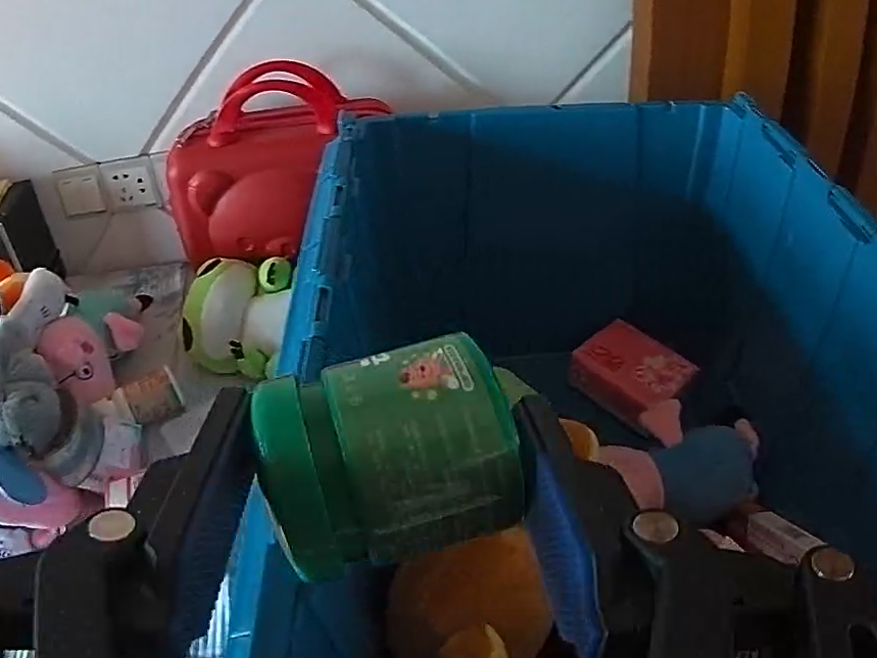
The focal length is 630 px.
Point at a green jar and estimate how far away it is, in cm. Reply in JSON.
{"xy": [387, 459], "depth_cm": 9.9}
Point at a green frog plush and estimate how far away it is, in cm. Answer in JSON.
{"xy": [234, 317], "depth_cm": 71.2}
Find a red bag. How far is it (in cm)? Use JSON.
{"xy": [239, 169], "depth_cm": 72.5}
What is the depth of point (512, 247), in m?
0.643
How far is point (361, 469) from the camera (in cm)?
9.9
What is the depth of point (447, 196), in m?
0.618
